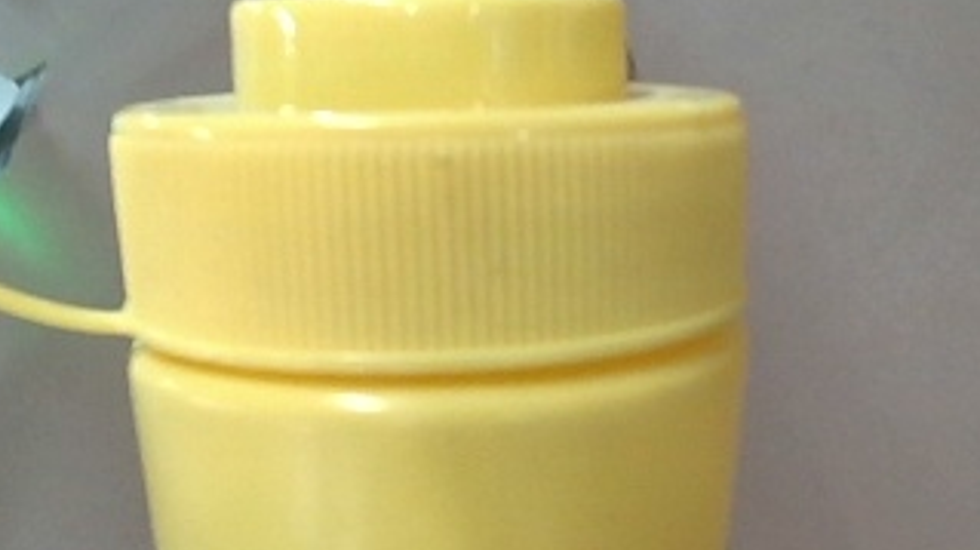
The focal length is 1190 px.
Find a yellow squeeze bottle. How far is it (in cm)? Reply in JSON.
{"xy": [434, 265], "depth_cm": 8.1}
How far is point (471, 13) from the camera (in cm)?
8.2
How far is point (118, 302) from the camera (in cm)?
76.5
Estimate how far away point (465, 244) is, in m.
0.081
